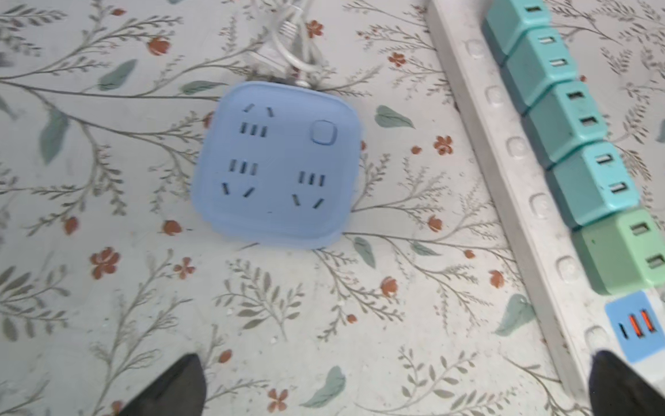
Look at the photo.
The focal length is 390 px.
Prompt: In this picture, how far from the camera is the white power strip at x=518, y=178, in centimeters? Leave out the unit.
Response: 25.7

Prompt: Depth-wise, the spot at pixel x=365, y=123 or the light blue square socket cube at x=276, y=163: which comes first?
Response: light blue square socket cube at x=276, y=163

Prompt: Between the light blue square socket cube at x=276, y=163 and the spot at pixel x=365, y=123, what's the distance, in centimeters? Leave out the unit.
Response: 8.3

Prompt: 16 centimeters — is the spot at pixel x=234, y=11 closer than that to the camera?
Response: No.

